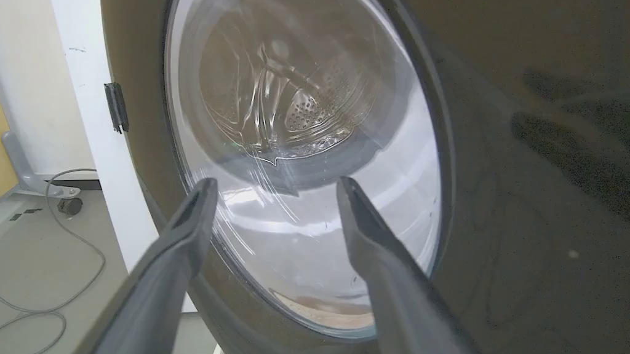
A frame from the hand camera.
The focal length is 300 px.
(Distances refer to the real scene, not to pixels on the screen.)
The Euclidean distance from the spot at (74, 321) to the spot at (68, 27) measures 59.8 centimetres.
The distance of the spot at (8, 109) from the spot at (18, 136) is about 9.5 centimetres.
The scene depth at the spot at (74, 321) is 58.3 centimetres.
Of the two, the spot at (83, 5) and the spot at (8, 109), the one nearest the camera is the spot at (83, 5).
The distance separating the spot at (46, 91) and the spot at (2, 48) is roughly 15.0 centimetres.
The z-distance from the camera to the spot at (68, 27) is 31.6 centimetres.
